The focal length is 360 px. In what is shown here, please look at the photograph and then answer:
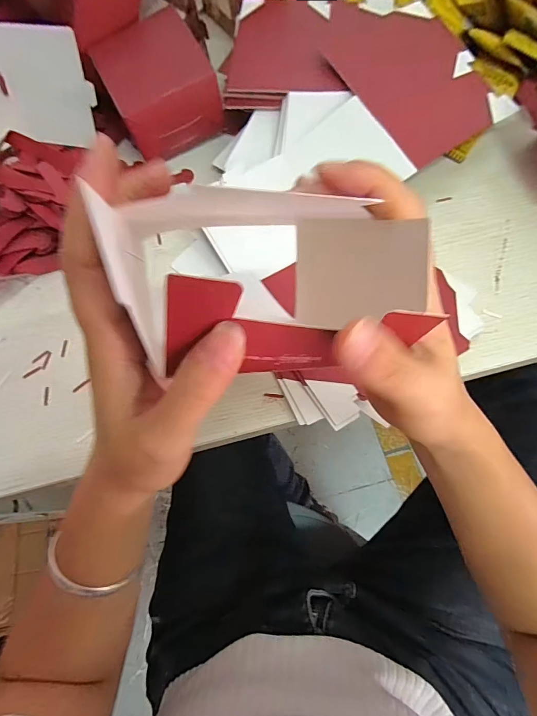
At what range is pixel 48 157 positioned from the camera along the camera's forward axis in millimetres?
391

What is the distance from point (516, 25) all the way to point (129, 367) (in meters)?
0.59

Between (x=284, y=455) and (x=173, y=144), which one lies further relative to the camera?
(x=284, y=455)

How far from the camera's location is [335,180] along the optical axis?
0.13m

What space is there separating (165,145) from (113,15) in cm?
13.3

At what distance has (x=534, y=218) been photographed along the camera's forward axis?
1.231 ft

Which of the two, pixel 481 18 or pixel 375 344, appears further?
pixel 481 18

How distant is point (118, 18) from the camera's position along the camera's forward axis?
15.00 inches

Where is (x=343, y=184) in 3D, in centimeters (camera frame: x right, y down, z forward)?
(2.7, -6.3, 13.4)

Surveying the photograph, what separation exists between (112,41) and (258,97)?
15.8 cm

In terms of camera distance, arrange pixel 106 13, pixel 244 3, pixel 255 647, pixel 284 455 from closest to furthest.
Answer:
pixel 255 647, pixel 106 13, pixel 244 3, pixel 284 455

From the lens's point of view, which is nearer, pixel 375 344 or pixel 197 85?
pixel 375 344

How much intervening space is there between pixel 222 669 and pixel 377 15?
0.66m

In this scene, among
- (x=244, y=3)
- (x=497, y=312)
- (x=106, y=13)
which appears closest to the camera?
(x=497, y=312)

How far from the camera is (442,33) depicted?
0.40m

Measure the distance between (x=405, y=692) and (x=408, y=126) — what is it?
51.8cm

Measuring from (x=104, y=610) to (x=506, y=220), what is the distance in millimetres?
478

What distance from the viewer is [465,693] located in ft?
1.05

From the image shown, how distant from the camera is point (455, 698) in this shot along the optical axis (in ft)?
1.03

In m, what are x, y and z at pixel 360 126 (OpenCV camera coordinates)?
(0.090, -0.227, 0.363)

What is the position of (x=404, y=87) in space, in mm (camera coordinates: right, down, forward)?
(137, -274, 377)

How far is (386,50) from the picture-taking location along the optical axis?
1.277ft

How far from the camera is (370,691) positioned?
266 millimetres
